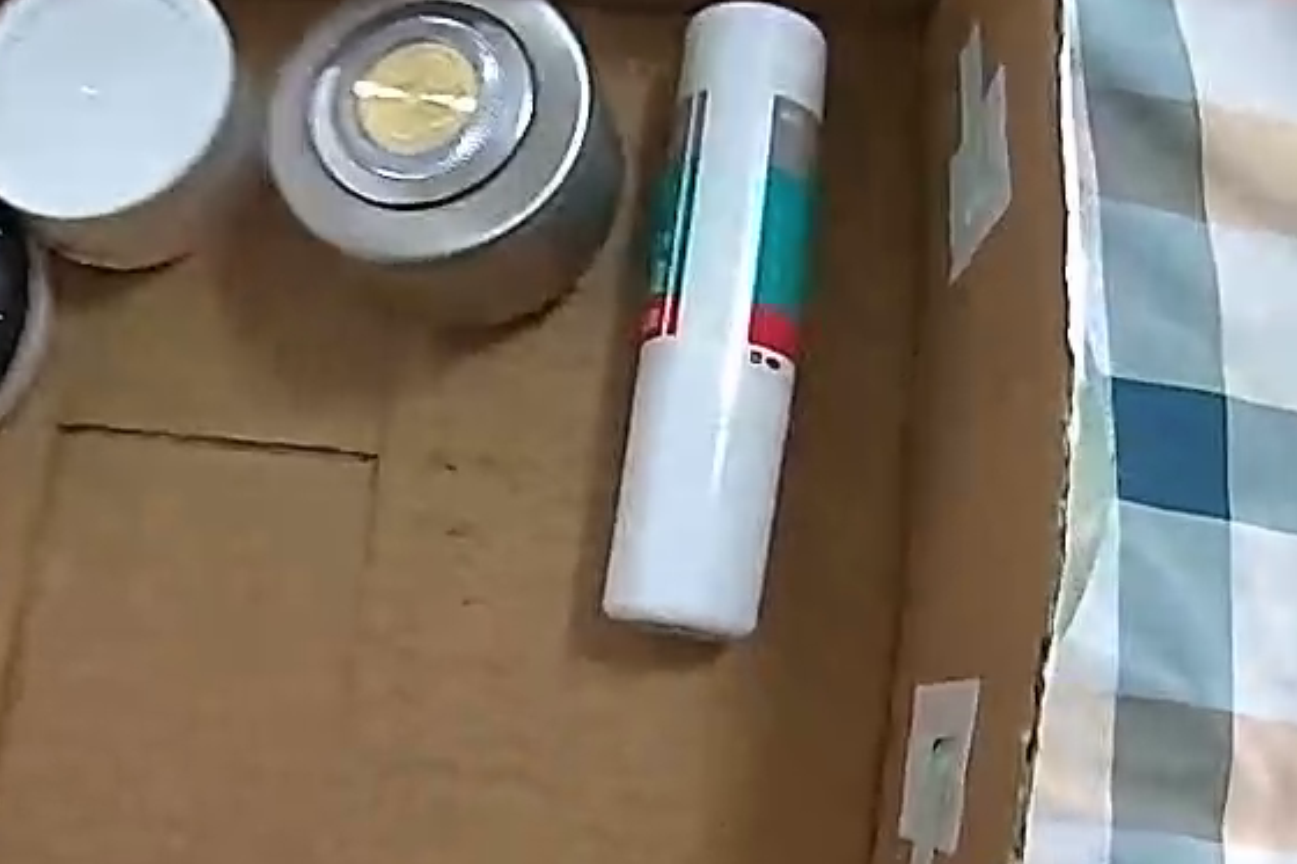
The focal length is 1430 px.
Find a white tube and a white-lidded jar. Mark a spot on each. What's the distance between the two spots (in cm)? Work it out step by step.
White tube: pixel (721, 316), depth ≈ 27.9 cm
White-lidded jar: pixel (100, 103), depth ≈ 30.4 cm
Offset in the image plane ≈ 14.2 cm
Depth offset = 30.4 − 27.9 = 2.5 cm
Total distance = √(offset in the image plane² + depth offset²) = √(14.2² + 2.5²) = 14.4 cm
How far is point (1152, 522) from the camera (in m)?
0.29
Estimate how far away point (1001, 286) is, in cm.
23.5
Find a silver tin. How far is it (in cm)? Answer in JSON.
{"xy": [431, 140], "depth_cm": 27.0}
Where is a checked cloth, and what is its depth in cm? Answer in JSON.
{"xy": [1261, 786], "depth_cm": 27.4}
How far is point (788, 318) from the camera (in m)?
0.28
